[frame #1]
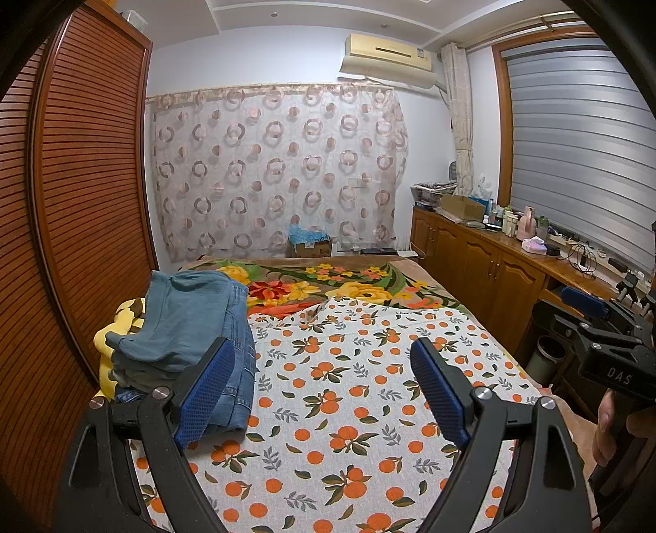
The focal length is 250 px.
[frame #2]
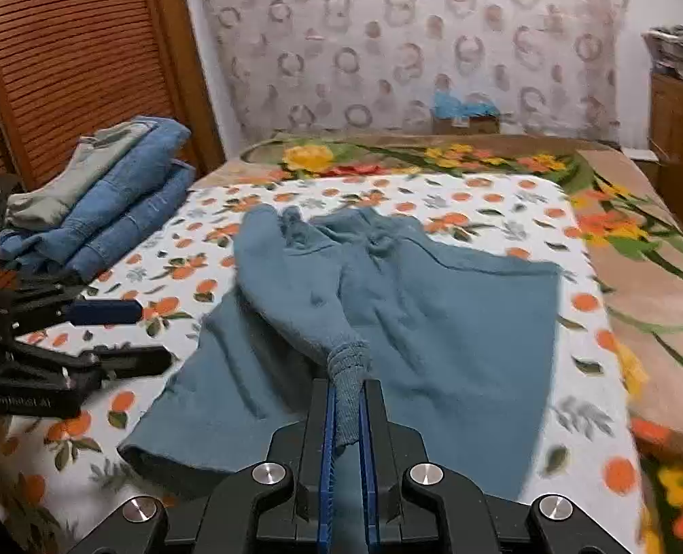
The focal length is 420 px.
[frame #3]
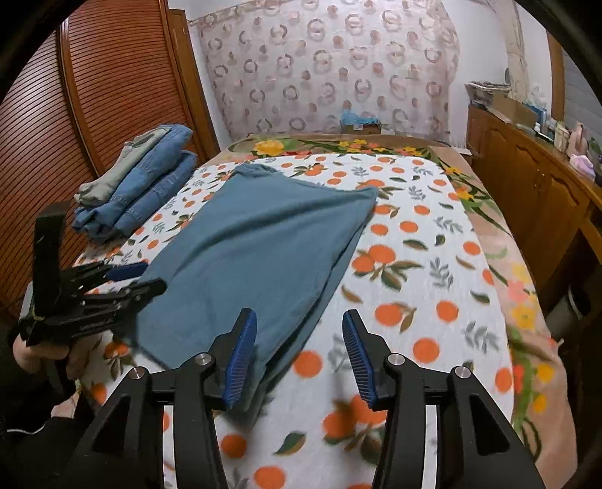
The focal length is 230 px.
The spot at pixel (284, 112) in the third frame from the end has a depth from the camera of 1.7m.
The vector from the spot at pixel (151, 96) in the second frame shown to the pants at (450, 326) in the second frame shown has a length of 1.4m.
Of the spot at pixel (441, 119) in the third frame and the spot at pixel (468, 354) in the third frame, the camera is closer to the spot at pixel (468, 354) in the third frame.
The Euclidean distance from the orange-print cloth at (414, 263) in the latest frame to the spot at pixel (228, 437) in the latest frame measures 0.2m.
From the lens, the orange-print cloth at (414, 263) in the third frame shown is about 0.2m away.
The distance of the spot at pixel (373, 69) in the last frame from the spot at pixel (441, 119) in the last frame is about 0.7m.
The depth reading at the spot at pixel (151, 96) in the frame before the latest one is 1.2m.
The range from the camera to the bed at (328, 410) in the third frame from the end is 0.3m.
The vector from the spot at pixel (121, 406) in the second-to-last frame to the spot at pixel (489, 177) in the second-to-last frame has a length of 0.4m.
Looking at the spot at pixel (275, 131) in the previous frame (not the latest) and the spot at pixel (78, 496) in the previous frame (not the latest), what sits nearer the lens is the spot at pixel (78, 496) in the previous frame (not the latest).
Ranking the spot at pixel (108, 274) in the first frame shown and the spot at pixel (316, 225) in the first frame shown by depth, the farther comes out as the spot at pixel (316, 225) in the first frame shown.
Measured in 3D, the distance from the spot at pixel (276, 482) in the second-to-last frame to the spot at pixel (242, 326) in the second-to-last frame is 0.2m.
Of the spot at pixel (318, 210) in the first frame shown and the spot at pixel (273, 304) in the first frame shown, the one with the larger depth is the spot at pixel (318, 210) in the first frame shown.
